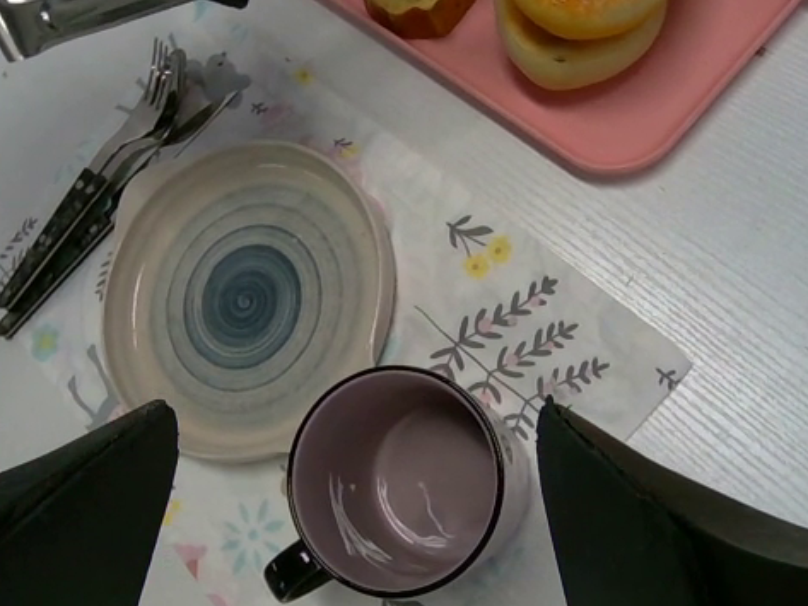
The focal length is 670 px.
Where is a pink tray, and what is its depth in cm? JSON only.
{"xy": [610, 128], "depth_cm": 33.8}
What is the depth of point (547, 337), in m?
0.331
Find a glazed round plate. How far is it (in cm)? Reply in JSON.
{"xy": [253, 275], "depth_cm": 39.1}
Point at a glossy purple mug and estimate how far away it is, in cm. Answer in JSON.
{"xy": [409, 483], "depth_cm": 33.6}
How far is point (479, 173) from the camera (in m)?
0.362
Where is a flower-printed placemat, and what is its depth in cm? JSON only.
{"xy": [496, 316], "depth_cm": 34.2}
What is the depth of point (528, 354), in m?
0.333
